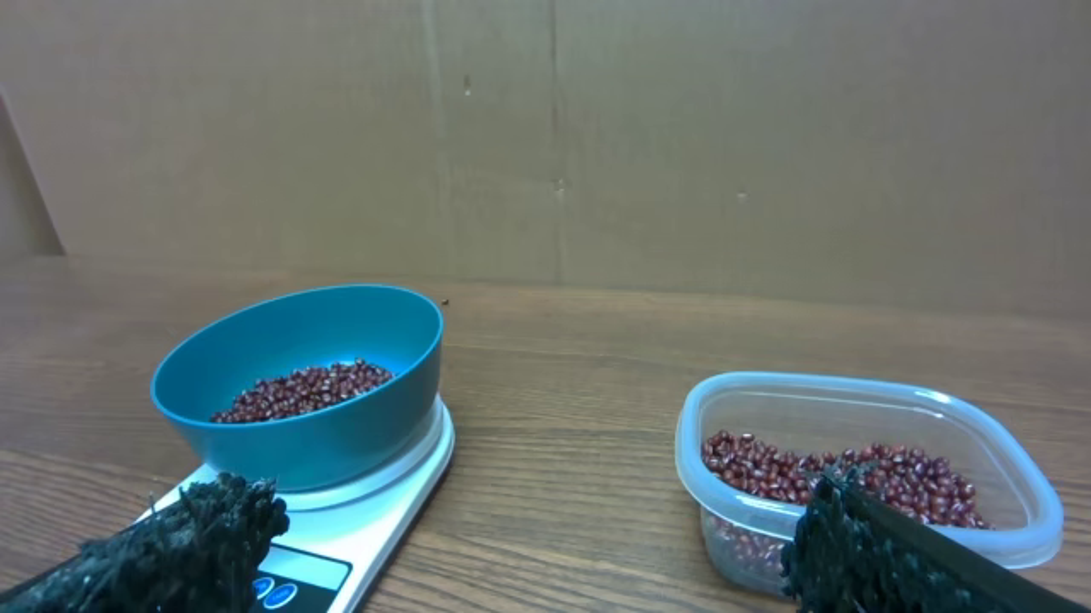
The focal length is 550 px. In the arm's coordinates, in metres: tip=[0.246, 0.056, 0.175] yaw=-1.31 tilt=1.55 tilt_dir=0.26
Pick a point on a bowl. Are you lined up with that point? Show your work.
Bowl: pixel (319, 326)
Going straight down, the gripper lands: below the image
Offset right in the image ≈ -0.172 m
Offset up in the image ≈ 0.293 m
Image right, in the arm's axes = (cos(yaw), sin(yaw)) = (cos(-1.31), sin(-1.31)) = (0.258, -0.966)
Image up, in the arm's axes = (-sin(yaw), cos(yaw)) = (0.966, 0.258)
Move = offset right * image right + offset up * image up = -0.172 * (0.258, -0.966) + 0.293 * (0.966, 0.258) = (0.239, 0.242) m
Goal = tip + move = (0.246, 0.056) + (0.239, 0.242) = (0.485, 0.298) m
Distance to move = sqrt(0.239^2 + 0.242^2) = 0.340 m
Lined up (within 0.02 m)? 0.340 >= 0.02, so no
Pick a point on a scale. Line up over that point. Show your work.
Scale: pixel (350, 518)
Going straight down, the gripper lands: below the image
Offset right in the image ≈ -0.116 m
Offset up in the image ≈ 0.157 m
Image right, in the arm's axes = (cos(yaw), sin(yaw)) = (cos(-1.31), sin(-1.31)) = (0.258, -0.966)
Image up, in the arm's axes = (-sin(yaw), cos(yaw)) = (0.966, 0.258)
Move = offset right * image right + offset up * image up = -0.116 * (0.258, -0.966) + 0.157 * (0.966, 0.258) = (0.122, 0.153) m
Goal = tip + move = (0.246, 0.056) + (0.122, 0.153) = (0.368, 0.209) m
Distance to move = sqrt(0.122^2 + 0.153^2) = 0.196 m
Lined up before the move (within 0.02 m)? 0.196 >= 0.02, so no
